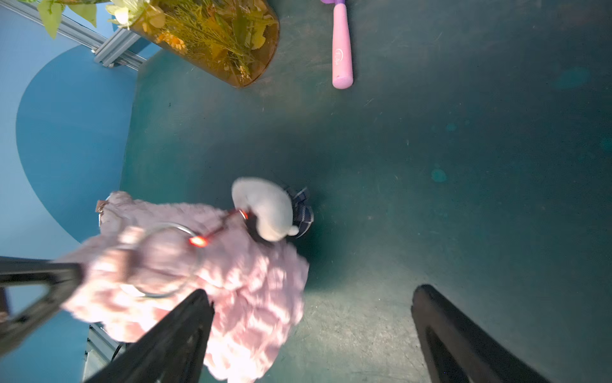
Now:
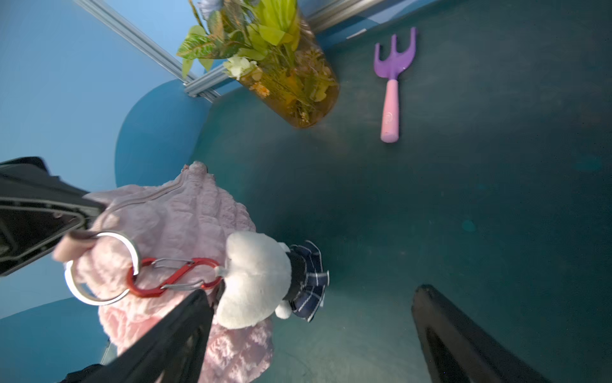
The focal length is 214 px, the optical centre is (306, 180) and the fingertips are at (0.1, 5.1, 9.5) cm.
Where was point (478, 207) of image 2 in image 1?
[448, 152]
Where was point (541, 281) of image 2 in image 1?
[520, 227]
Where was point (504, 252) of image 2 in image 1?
[479, 200]
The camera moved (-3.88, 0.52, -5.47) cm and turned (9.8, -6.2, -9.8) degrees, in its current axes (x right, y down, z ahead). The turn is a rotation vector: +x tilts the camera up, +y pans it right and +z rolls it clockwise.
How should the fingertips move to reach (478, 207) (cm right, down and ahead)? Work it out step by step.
In image 1: (448, 152)
Lens distortion: small, but non-square pixels can throw off triangulation
Estimated depth ≈ 24.9 cm
Right of the camera = (x − centre x) × depth ÷ focal length = (478 − 306) × 24.9 ÷ 214 = 20.0 cm
Down from the camera = (y − centre y) × depth ÷ focal length = (207 − 180) × 24.9 ÷ 214 = 3.1 cm
From the fingertips = (right, down, depth) − fingertips = (20.0, 3.1, 24.9) − (0.1, 5.1, 9.5) = (19.9, -2.0, 15.4) cm
Between the fingers? no
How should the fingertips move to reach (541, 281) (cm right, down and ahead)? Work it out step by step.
In image 1: (520, 227)
Lens distortion: small, but non-square pixels can throw off triangulation
Estimated depth ≈ 20.2 cm
Right of the camera ≈ 22.2 cm
Down from the camera ≈ 8.9 cm
From the fingertips = (right, down, depth) − fingertips = (22.2, 8.9, 20.2) − (0.1, 5.1, 9.5) = (22.1, 3.8, 10.7) cm
Between the fingers? no
